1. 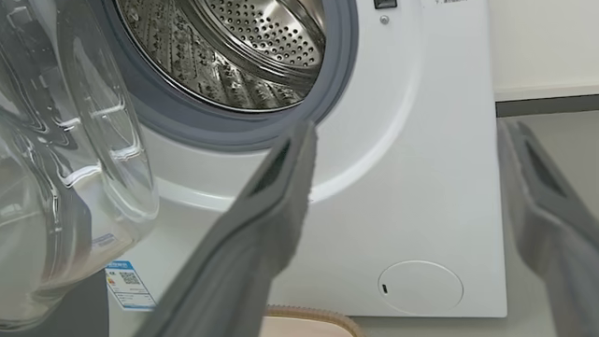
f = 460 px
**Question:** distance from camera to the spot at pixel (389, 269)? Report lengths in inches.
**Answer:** 24.4

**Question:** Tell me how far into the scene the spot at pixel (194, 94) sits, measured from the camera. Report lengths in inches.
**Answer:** 25.9

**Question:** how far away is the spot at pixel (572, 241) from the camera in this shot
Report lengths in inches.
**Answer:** 2.8

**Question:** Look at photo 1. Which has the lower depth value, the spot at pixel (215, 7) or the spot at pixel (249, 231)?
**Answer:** spot at pixel (249, 231)

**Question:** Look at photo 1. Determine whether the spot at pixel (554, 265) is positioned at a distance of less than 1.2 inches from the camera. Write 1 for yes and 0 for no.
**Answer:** 0

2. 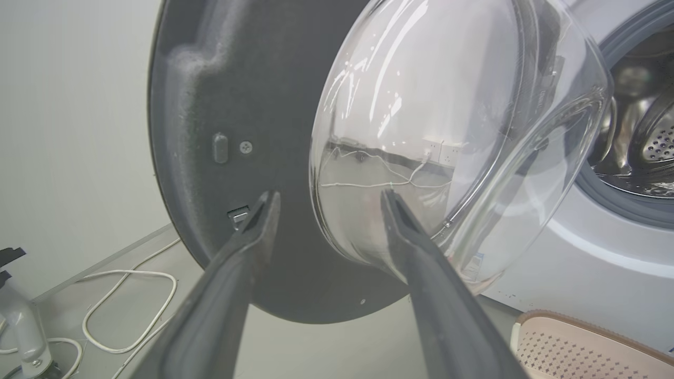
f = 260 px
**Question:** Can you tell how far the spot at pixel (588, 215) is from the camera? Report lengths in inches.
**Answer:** 16.6

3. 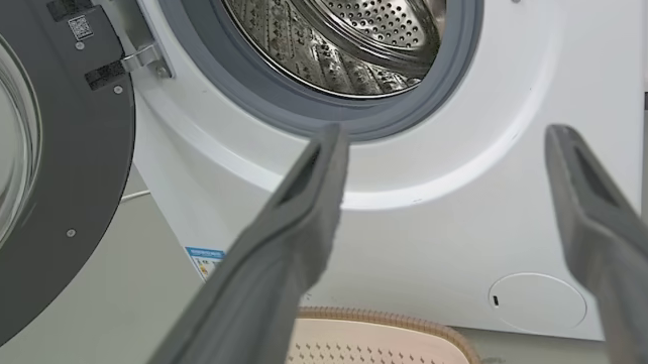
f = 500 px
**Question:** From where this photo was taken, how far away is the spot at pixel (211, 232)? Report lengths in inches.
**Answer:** 29.2

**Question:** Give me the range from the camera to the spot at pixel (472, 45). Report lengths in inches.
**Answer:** 16.9

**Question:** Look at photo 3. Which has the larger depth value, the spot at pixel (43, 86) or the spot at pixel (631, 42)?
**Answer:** spot at pixel (43, 86)

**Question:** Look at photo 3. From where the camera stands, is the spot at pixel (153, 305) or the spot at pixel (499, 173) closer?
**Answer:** spot at pixel (499, 173)

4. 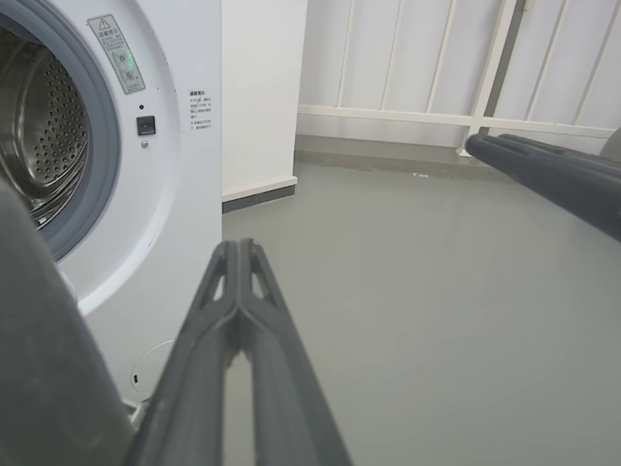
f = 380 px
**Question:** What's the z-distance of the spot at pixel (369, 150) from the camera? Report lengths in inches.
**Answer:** 72.6

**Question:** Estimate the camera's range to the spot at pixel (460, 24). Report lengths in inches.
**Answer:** 57.6

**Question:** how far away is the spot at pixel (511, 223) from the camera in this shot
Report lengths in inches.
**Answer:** 54.0

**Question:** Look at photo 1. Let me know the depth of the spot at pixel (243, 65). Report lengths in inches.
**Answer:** 34.3

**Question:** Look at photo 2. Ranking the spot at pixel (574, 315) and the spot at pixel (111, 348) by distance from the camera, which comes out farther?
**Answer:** spot at pixel (111, 348)

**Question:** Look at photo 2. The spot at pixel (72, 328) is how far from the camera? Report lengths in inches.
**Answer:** 24.2

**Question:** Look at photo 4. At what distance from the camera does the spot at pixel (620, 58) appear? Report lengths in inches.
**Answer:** 56.9

